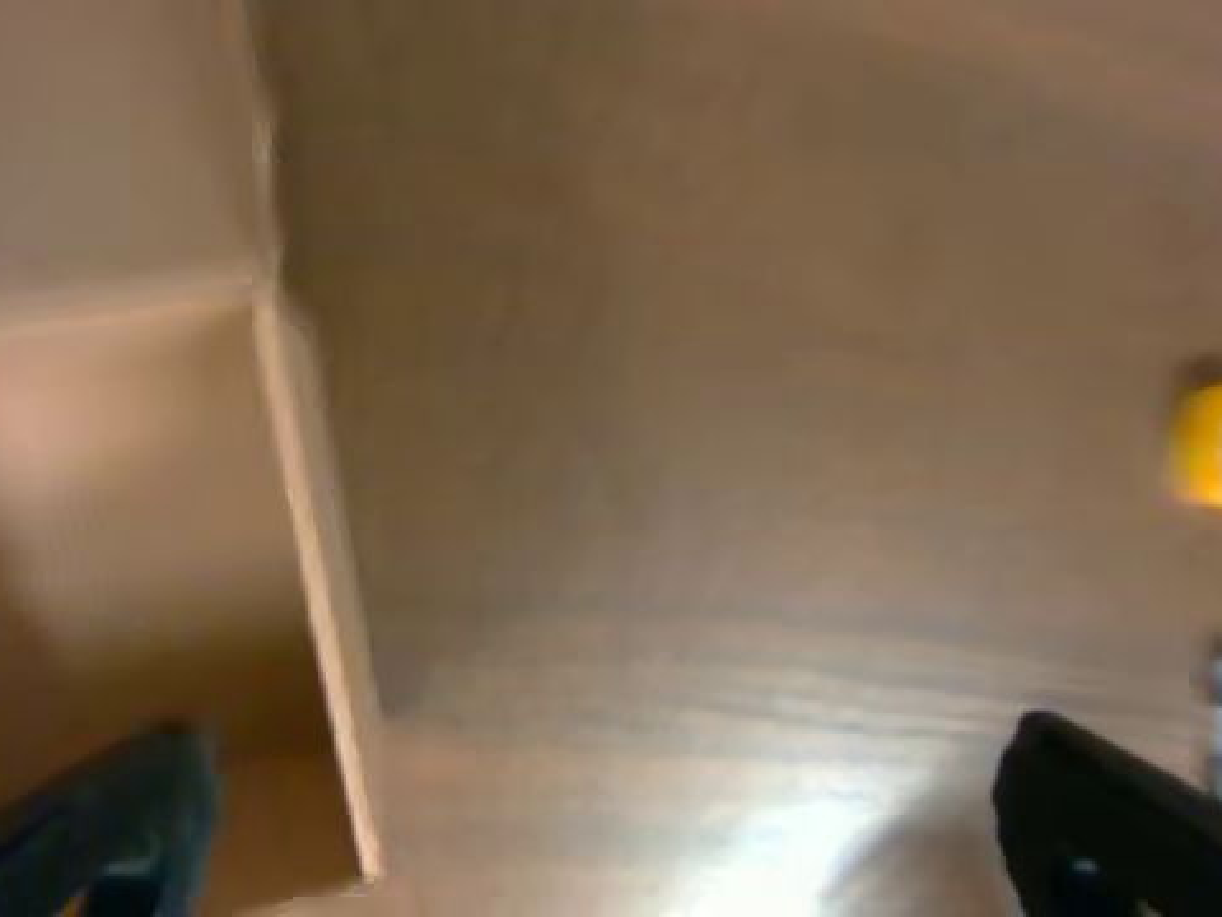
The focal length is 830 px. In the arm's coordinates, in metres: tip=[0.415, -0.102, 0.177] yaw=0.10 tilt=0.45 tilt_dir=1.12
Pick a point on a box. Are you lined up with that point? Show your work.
Box: pixel (77, 556)
Going straight down, the gripper lands at: (480, 517)
Offset right in the picture ≈ -0.121 m
Offset up in the picture ≈ -0.010 m
Picture right, in the arm's axes = (cos(yaw), sin(yaw)) = (cos(0.10), sin(0.10)) = (0.995, 0.100)
Picture up, in the arm's axes = (-sin(yaw), cos(yaw)) = (-0.100, 0.995)
Move = offset right × picture right + offset up × picture up = -0.121 × (0.995, 0.100) + (-0.010) × (-0.100, 0.995) = (-0.119, -0.022) m
New position = tip + move = (0.415, -0.102) + (-0.119, -0.022) = (0.296, -0.124) m
Length of the move = √((-0.119)² + (-0.022)²) = 0.121 m
Lined up (within 0.02 m)? 0.121 ≥ 0.02, so no
